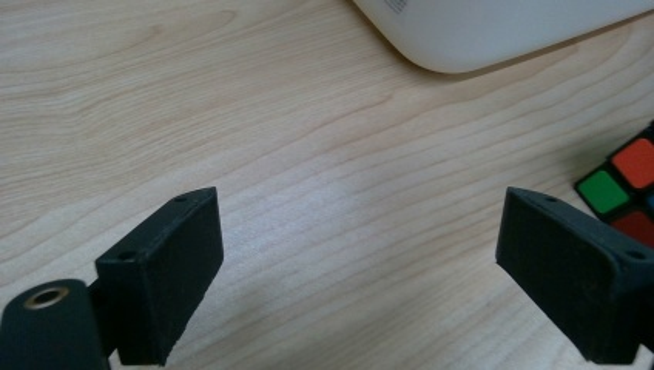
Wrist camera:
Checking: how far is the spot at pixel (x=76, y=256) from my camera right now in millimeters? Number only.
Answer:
118
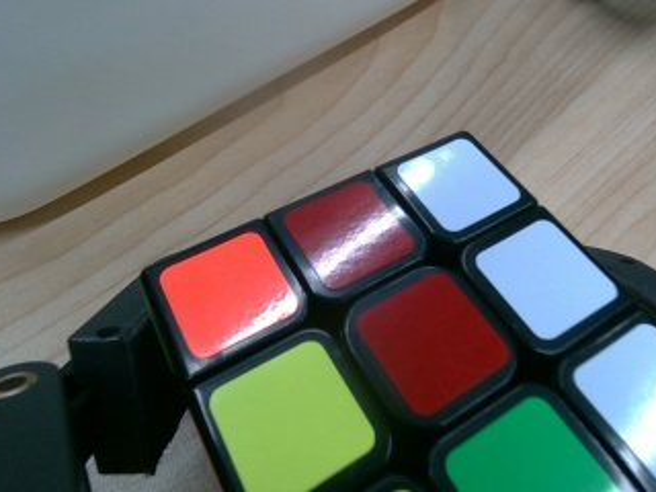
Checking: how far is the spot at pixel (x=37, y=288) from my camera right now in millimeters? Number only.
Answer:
121
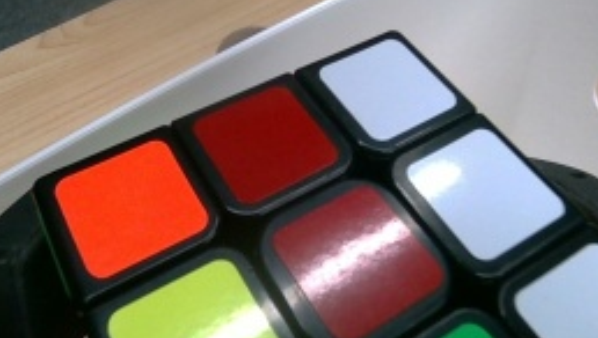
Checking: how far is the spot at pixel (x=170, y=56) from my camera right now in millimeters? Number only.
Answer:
287
